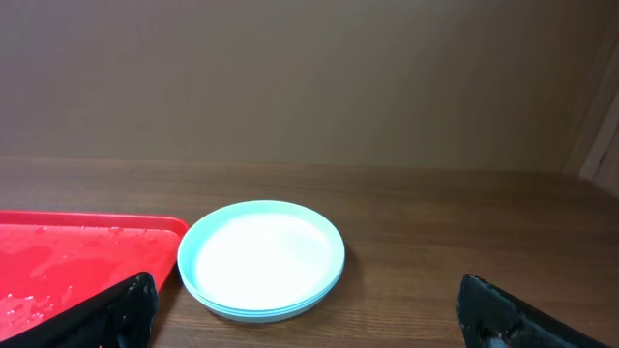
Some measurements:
### Do I correct left or right to get aligned with the red tray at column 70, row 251? Use a full sentence.
Relative to the end effector, the red tray falls on the left.

### Suppose you drive the end effector forward by 10 centimeters. Would you still come up short of the red tray? Return a boolean.
true

